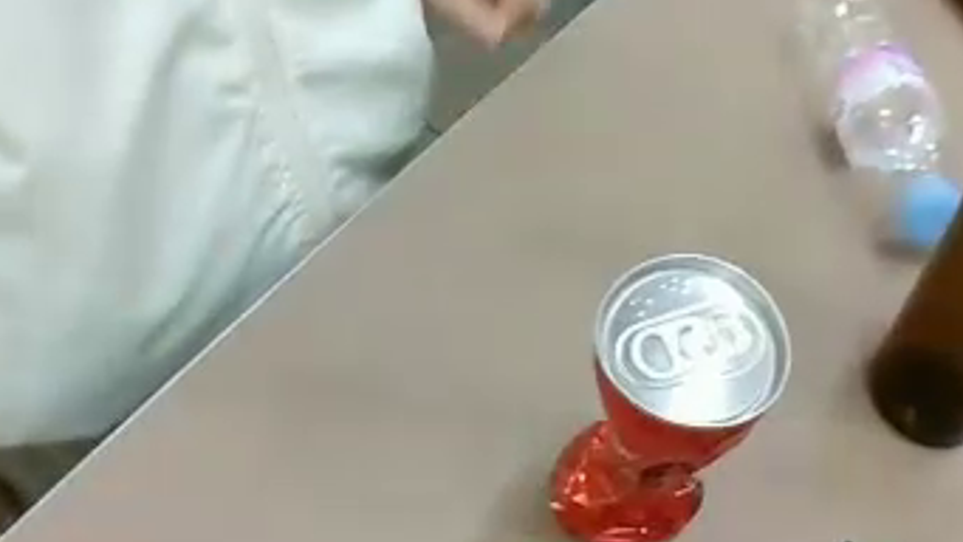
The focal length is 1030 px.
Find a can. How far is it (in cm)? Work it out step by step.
Position in the image: (693, 348)
Edge pixels: (600, 386), (753, 428)
Apparent span = sqrt((753 - 600)^2 + (428 - 386)^2) = 159 px
Actual span: about 4.1 cm
Distance = focal length * actual span / apparent span = 1030 * 4.1 / 159 = 26.6 cm
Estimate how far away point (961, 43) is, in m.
0.535
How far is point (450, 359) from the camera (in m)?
0.400
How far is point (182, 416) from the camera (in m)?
0.386
